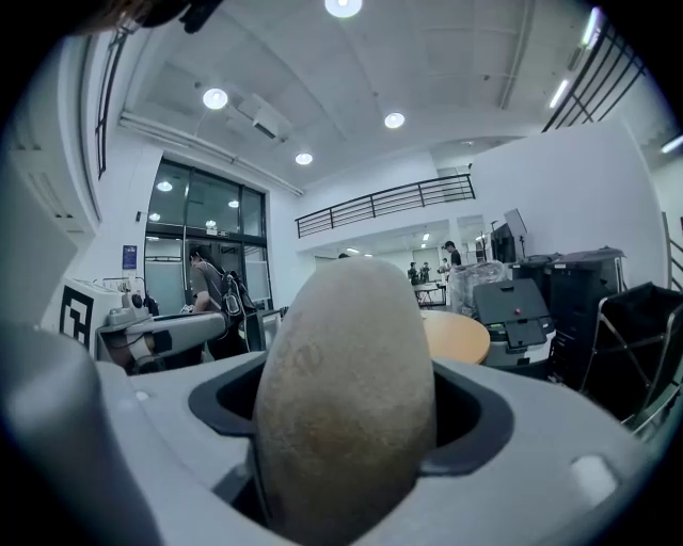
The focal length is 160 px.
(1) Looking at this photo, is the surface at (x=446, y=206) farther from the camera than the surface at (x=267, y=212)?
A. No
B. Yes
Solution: A
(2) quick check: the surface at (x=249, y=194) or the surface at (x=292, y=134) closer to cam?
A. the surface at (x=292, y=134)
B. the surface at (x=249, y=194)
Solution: A
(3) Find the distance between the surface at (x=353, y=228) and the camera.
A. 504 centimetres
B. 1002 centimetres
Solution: A
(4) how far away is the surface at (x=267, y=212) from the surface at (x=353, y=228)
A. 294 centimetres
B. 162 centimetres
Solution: A
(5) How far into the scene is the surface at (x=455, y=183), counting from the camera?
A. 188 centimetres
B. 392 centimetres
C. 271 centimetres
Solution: B
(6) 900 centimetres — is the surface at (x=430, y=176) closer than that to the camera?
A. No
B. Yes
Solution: B
